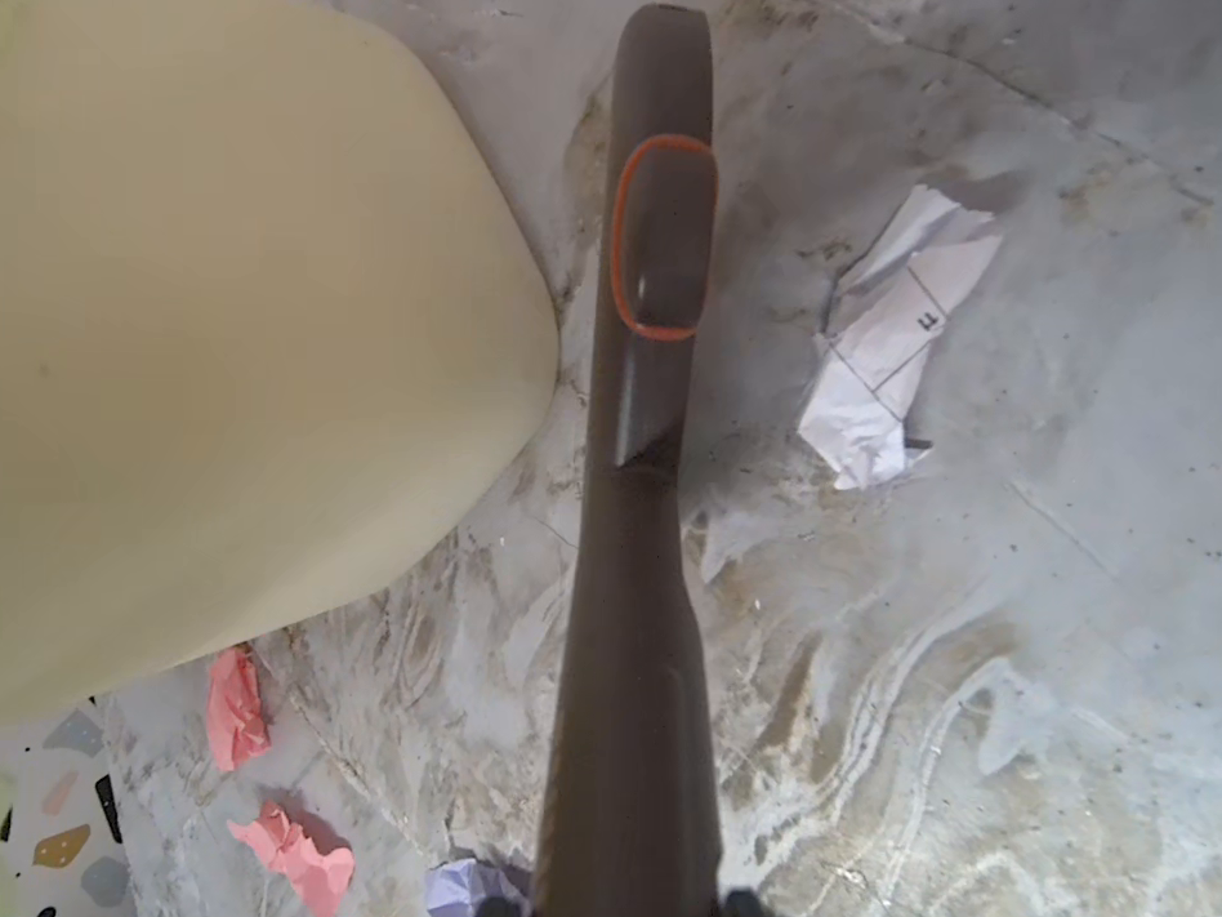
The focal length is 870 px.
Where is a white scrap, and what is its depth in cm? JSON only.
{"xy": [899, 293], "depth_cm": 20.8}
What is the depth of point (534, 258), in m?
0.312
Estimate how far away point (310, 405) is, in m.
0.227
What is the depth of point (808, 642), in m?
0.257
